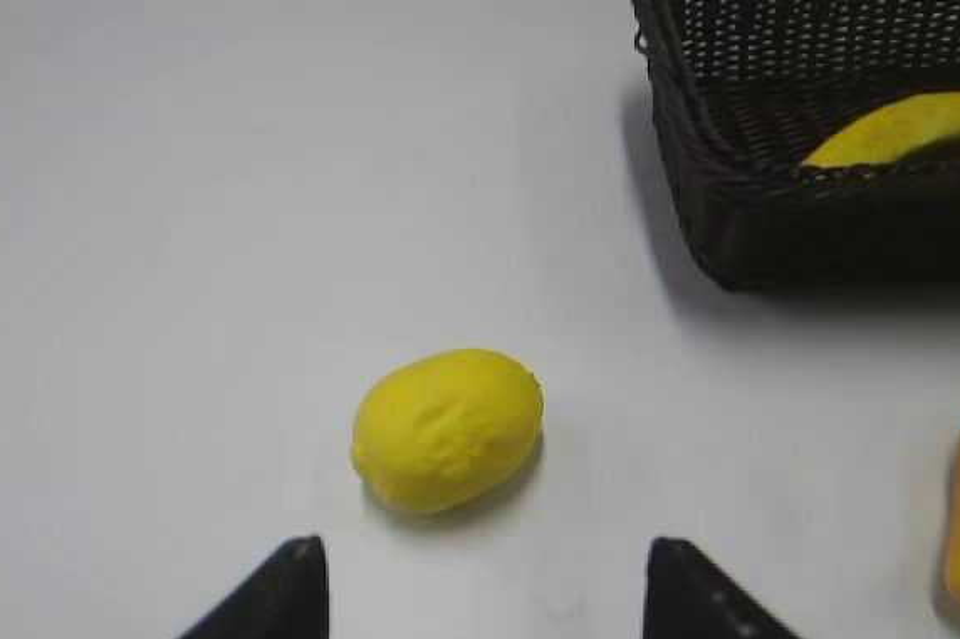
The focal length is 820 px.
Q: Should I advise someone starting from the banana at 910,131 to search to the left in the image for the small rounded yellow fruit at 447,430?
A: Yes.
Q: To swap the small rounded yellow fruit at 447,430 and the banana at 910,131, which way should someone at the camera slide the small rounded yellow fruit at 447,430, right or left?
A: Right.
